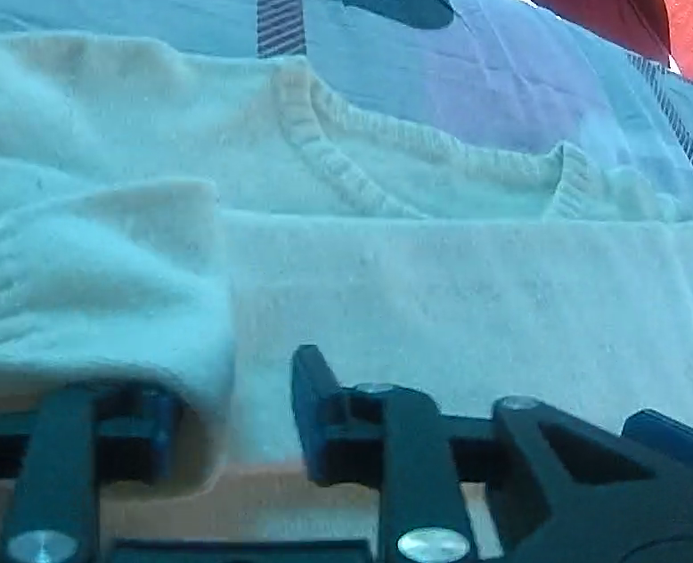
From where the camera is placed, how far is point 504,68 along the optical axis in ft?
1.234

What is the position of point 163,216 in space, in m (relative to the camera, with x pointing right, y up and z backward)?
(-0.049, 0.017, -0.171)

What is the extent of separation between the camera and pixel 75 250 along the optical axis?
0.153m

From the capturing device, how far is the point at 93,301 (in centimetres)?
14.6

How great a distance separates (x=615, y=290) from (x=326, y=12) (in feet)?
0.664

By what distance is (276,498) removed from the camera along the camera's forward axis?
171mm

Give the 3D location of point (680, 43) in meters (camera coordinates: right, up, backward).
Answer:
(0.777, 0.502, -1.296)

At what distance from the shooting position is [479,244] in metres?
0.261

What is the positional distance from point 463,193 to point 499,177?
3.0 centimetres

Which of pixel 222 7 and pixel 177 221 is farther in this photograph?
pixel 222 7

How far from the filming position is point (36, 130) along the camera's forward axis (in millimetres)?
201

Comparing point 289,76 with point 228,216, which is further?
point 289,76

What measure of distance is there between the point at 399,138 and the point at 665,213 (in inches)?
7.10

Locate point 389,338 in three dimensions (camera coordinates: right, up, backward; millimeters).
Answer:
(14, -19, -218)

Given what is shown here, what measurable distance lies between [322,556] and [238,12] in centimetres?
28.7

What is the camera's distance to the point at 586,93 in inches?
16.19

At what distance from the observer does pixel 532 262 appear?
10.60 inches

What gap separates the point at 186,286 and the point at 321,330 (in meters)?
0.062

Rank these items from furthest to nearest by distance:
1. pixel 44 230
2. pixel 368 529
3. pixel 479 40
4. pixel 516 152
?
pixel 479 40 → pixel 516 152 → pixel 368 529 → pixel 44 230

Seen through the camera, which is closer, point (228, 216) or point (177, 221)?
point (177, 221)

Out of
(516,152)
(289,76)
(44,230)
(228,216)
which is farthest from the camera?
(516,152)

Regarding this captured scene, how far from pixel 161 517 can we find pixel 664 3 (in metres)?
1.587

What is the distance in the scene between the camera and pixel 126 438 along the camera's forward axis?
96 mm
